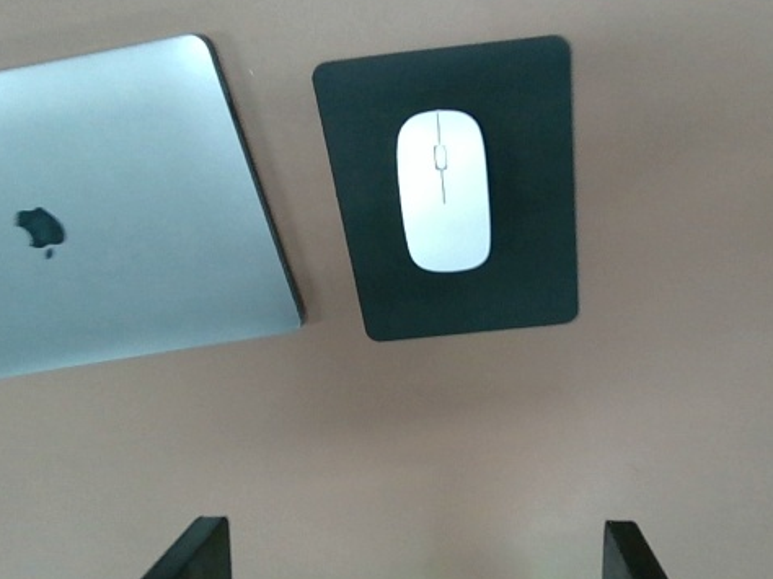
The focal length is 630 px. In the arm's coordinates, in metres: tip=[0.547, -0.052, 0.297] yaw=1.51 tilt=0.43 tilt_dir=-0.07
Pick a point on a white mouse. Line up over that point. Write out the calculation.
White mouse: at (441, 150)
Where the gripper would land: (443, 174)
Error right in the image ≈ -0.001 m
Error up in the image ≈ 0.016 m
Image right, in the arm's axes = (cos(yaw), sin(yaw)) = (cos(1.51), sin(1.51)) = (0.061, 0.998)
Image up, in the arm's axes = (-sin(yaw), cos(yaw)) = (-0.998, 0.061)
Move = error right * image right + error up * image up = -0.001 * (0.061, 0.998) + 0.016 * (-0.998, 0.061) = (-0.016, 0.000) m
New position = tip + move = (0.547, -0.052) + (-0.016, 0.000) = (0.531, -0.052) m
Distance to move = sqrt((-0.016)^2 + 0.000^2) = 0.016 m
Lined up already (within 0.02 m)? 0.016 < 0.02, so yes
